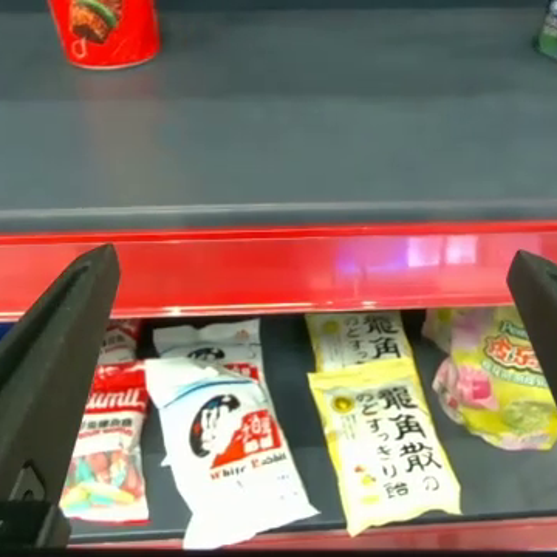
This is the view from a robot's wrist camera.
i want the yellow bag at (398, 485) where the red can at (105, 28) is. how far left/right, up/down and forward/back in camera terms? (in mm)
228 millimetres left, 361 millimetres up and 193 millimetres back.
The yellow bag at (398, 485) narrower than 280 millimetres? (Y/N)
Y.
